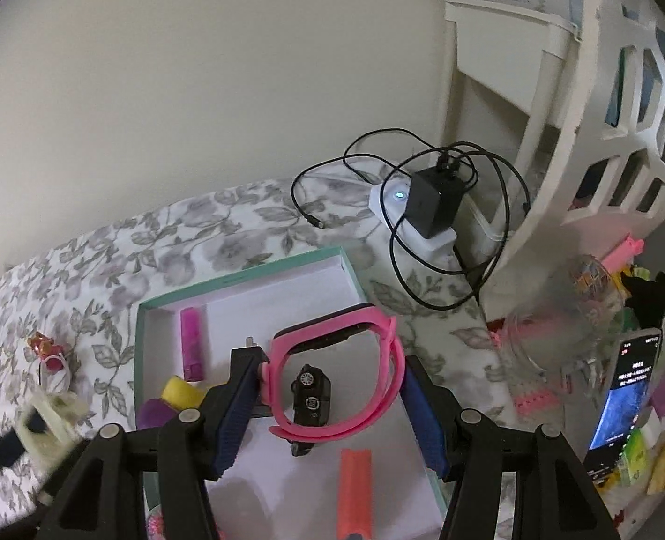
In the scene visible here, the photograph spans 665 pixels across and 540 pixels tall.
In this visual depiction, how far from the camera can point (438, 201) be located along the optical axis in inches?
9.58

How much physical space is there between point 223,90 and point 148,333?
0.328m

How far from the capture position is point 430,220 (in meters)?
0.267

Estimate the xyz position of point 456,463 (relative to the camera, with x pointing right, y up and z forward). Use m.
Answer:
(0.033, -0.051, 0.059)

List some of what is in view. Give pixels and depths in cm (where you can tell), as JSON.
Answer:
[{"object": "white basket", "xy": [603, 141]}, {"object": "orange stick", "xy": [355, 495], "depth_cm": 13.6}, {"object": "pink wristband", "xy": [387, 371]}, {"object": "yellow roll", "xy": [179, 392], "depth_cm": 18.7}, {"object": "phone", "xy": [624, 392]}, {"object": "black toy car", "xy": [315, 396], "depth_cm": 19.9}]

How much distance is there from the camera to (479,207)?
38.3 centimetres

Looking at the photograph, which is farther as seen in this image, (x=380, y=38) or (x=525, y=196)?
(x=380, y=38)

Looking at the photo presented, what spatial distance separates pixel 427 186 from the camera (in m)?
0.247

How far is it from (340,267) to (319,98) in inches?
10.11

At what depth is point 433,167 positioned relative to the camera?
10.14 inches

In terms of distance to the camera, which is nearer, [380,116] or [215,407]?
[215,407]

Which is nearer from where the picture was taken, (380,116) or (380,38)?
(380,38)

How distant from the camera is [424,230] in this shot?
0.284 m

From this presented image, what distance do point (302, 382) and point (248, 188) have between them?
0.303m

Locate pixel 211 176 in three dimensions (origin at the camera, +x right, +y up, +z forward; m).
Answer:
(-0.195, 0.154, 0.421)

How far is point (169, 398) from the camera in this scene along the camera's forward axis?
18.3 centimetres

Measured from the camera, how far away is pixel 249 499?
0.558 feet

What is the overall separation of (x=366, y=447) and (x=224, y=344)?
15.9 cm
